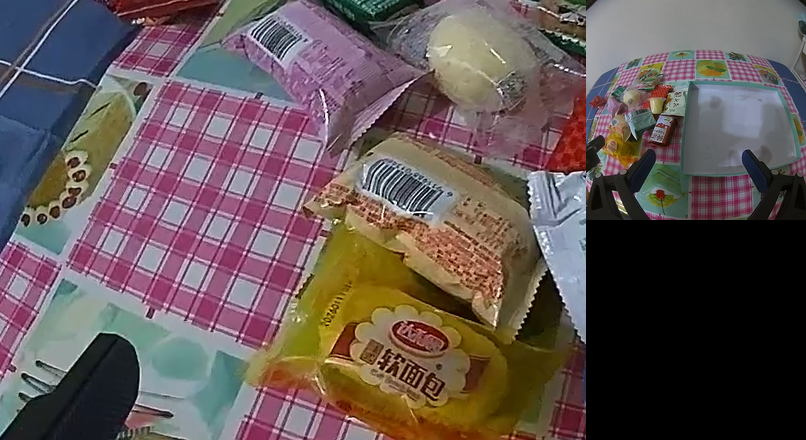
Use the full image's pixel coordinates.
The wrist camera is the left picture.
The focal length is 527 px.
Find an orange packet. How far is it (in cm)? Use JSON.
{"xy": [431, 226], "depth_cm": 20.2}
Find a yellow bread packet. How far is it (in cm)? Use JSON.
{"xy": [405, 372], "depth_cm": 17.2}
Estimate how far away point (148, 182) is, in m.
0.267
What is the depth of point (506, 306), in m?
0.191
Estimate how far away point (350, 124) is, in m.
0.254
